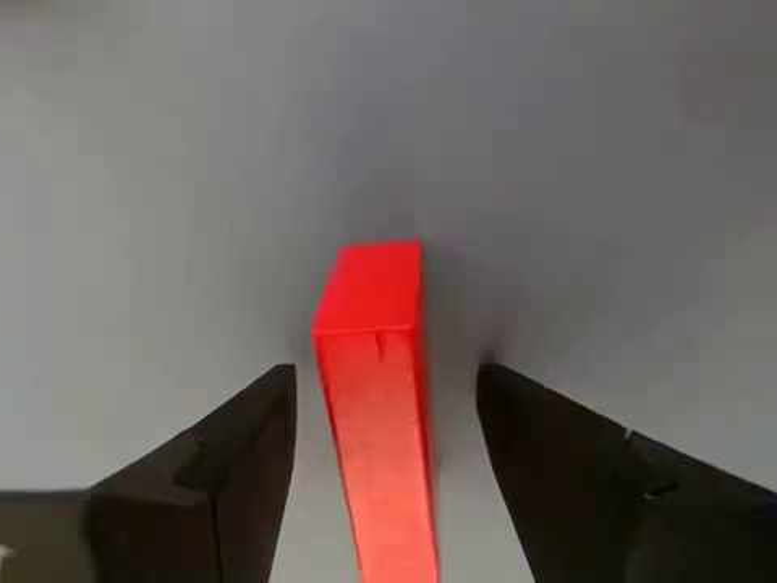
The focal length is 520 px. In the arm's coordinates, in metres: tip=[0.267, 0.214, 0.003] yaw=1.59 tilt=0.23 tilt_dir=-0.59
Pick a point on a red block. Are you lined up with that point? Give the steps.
Red block: at (376, 404)
Spot straight below the gripper: (390, 382)
Gap right in the image ≈ -0.002 m
Gap up in the image ≈ 0.014 m (measured in the arm's xy plane; from this camera angle, the point appears below the landing spot)
Image right, in the arm's axes = (cos(yaw), sin(yaw)) = (cos(1.59), sin(1.59)) = (-0.019, 1.000)
Image up, in the arm's axes = (-sin(yaw), cos(yaw)) = (-1.000, -0.019)
Move = gap right × image right + gap up × image up = -0.002 × (-0.019, 1.000) + 0.014 × (-1.000, -0.019) = (-0.014, -0.002) m
Target = tip + move = (0.267, 0.214) + (-0.014, -0.002) = (0.253, 0.212) m
Distance to move = √((-0.014)² + (-0.002)²) = 0.014 m
Lined up (within 0.02 m)? 0.014 < 0.02, so yes
